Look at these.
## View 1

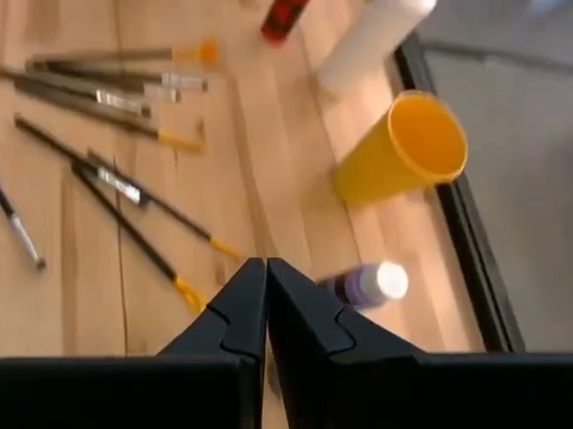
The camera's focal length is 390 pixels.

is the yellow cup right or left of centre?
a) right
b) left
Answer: a
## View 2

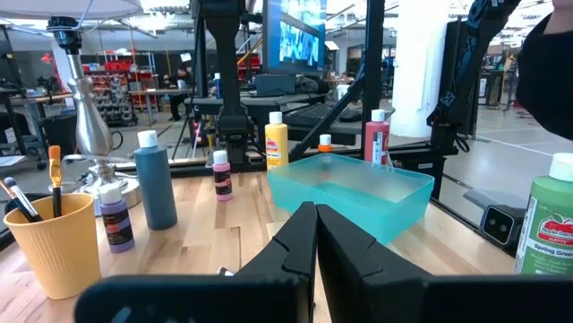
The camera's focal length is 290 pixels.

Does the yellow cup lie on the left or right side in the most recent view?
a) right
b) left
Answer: b
